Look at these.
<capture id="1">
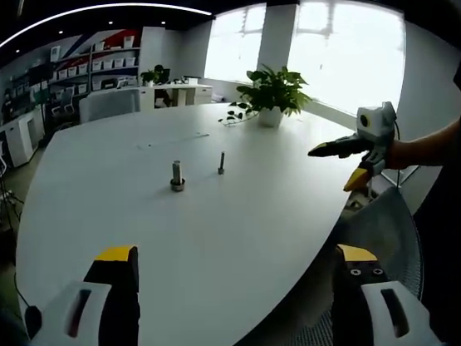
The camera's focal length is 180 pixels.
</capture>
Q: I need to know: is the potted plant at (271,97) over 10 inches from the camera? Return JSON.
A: {"estimate": true}
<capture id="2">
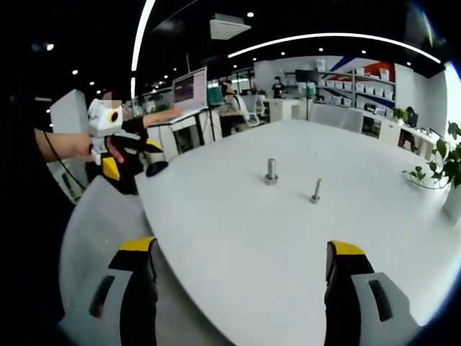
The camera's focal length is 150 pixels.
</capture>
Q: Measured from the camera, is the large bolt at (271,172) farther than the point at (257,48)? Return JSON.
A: {"estimate": false}
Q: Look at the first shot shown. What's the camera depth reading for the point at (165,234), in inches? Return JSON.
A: {"estimate_in": 10.8}
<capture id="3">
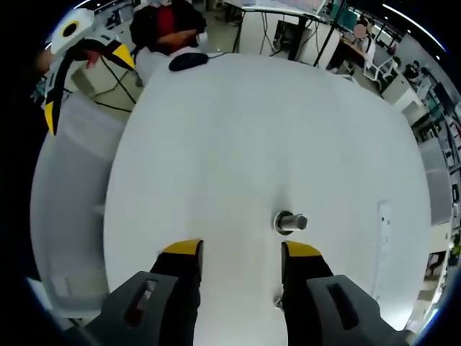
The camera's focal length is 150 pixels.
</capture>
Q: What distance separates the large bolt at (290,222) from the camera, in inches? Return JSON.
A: {"estimate_in": 6.8}
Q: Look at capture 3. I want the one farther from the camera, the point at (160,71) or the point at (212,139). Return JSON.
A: {"estimate": "point at (160,71)"}
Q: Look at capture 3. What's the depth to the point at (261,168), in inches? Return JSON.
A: {"estimate_in": 9.3}
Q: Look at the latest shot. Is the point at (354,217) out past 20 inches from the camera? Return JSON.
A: {"estimate": false}
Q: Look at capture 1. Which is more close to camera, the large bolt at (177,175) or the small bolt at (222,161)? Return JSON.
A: {"estimate": "large bolt"}
